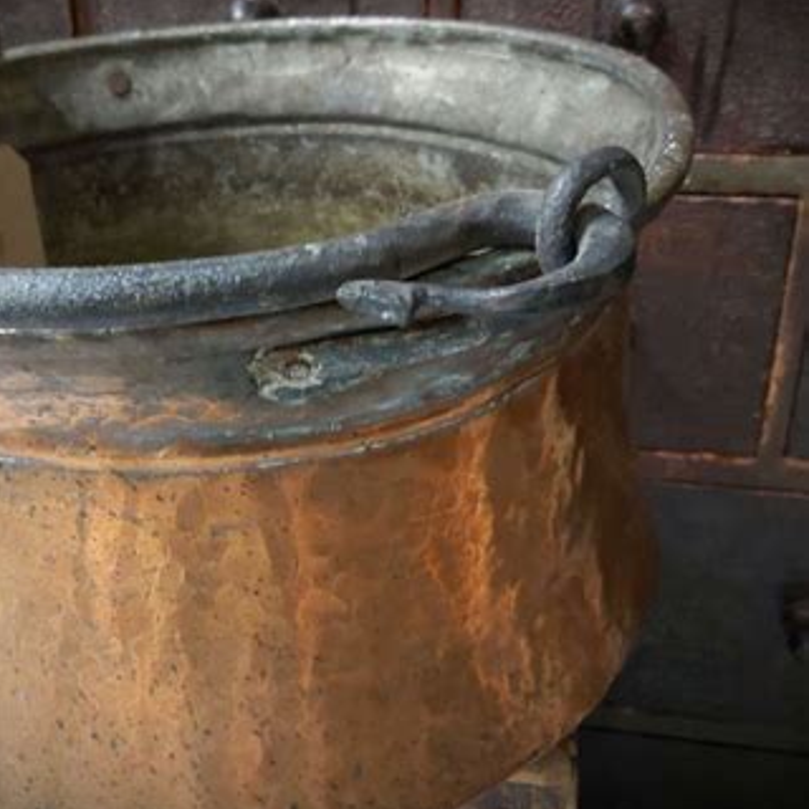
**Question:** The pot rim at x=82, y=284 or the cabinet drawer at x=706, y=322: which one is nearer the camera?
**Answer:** The pot rim is the nearer one.

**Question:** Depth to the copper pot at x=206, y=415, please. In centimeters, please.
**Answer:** Maybe 63.4 centimeters.

